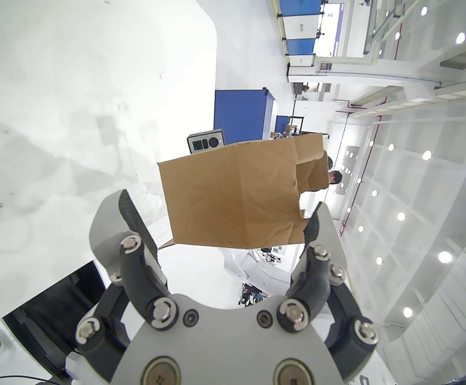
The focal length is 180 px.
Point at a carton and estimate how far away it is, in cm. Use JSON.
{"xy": [237, 196], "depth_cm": 13.2}
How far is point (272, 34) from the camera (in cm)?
374.8
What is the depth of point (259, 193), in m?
0.129
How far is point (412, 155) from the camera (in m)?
4.551
